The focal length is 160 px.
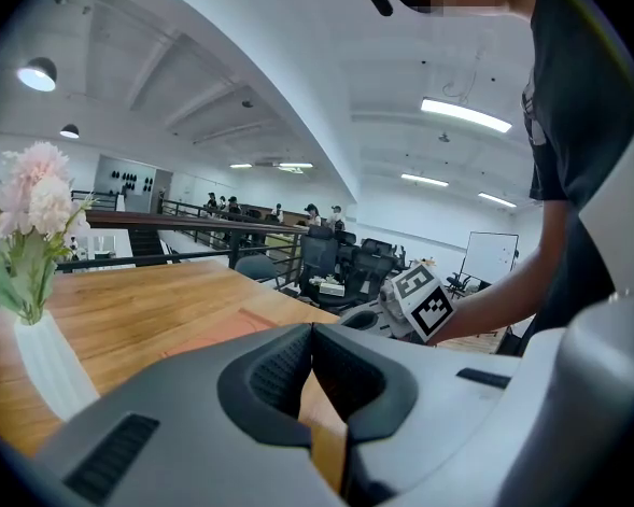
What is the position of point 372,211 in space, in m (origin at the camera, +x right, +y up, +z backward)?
(2.021, 1.501, -5.591)

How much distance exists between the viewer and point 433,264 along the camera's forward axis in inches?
198.59

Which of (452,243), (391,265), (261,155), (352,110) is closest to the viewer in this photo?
(391,265)

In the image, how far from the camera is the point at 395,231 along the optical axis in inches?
214.77

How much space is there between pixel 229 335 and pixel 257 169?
6709 mm

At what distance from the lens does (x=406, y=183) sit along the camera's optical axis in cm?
511.5

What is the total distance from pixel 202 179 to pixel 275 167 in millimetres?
3046

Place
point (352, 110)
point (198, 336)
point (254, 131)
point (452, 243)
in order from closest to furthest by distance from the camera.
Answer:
point (198, 336), point (352, 110), point (254, 131), point (452, 243)

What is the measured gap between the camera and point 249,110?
3079 mm

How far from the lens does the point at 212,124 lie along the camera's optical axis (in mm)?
3654

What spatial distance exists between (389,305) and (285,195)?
19.843 ft

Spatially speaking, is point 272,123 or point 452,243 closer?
point 272,123

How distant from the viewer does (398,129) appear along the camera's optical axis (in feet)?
9.65

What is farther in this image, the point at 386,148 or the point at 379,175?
the point at 379,175

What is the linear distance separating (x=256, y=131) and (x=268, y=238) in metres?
3.55

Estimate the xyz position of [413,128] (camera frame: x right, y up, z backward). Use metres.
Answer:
(2.168, 2.727, -2.739)

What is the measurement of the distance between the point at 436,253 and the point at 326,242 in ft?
16.57

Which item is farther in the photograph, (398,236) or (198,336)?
(398,236)

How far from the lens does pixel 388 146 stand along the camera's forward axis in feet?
12.39

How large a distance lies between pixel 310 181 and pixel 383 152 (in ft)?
8.77

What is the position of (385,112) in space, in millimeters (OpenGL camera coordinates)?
(1414, 2815, -2493)

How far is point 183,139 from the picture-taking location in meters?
4.22

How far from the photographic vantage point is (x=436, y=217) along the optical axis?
4931mm
